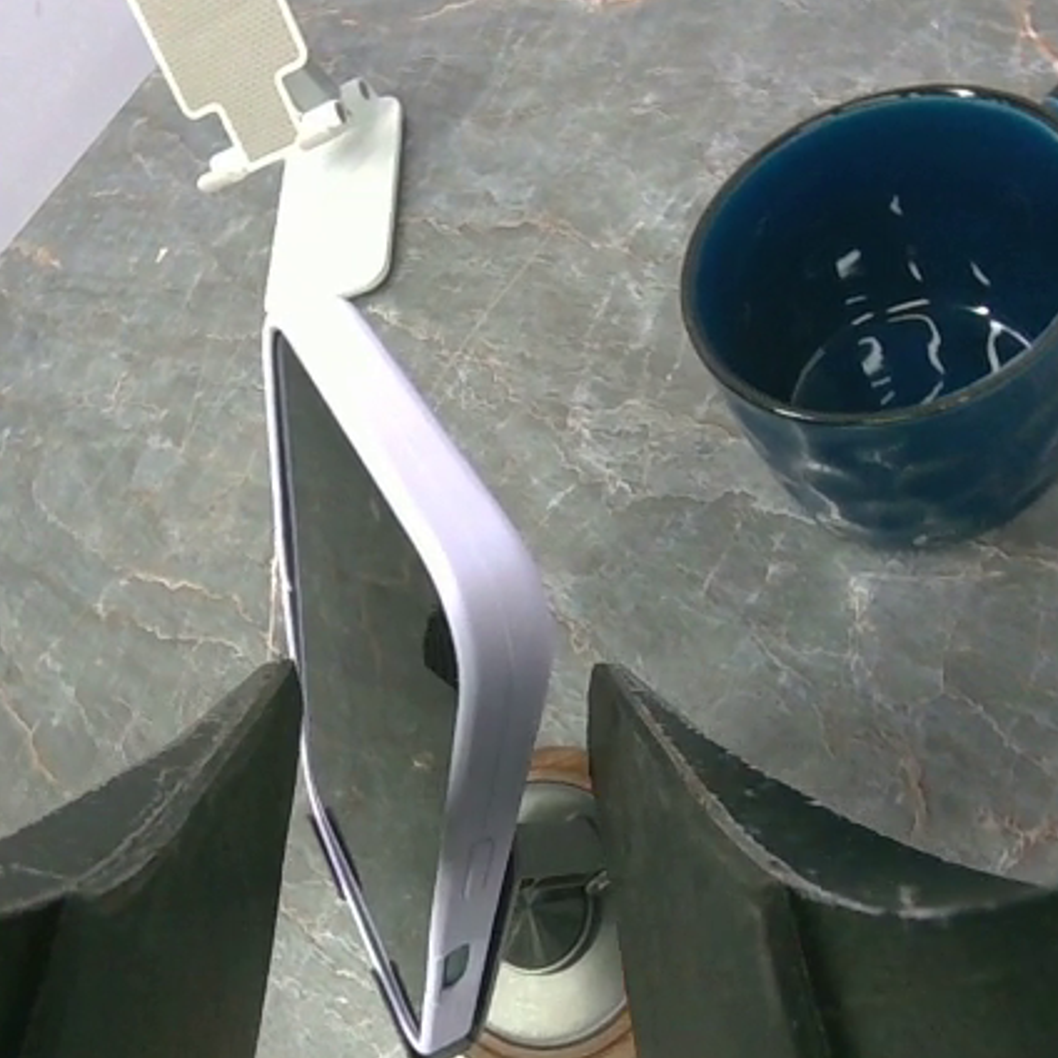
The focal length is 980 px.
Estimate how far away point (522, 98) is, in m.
0.421
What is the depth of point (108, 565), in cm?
44.4
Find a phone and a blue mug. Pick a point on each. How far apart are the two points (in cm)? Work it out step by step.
Phone: at (420, 625), depth ≈ 12.0 cm
Blue mug: at (897, 270), depth ≈ 26.5 cm
Difference across the image ≈ 15.1 cm
Depth difference = 26.5 - 12.0 = 14.5 cm
Distance = sqrt(difference across the image^2 + depth difference^2) = sqrt(15.1^2 + 14.5^2) = 20.9 cm
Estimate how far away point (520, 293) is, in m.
0.380
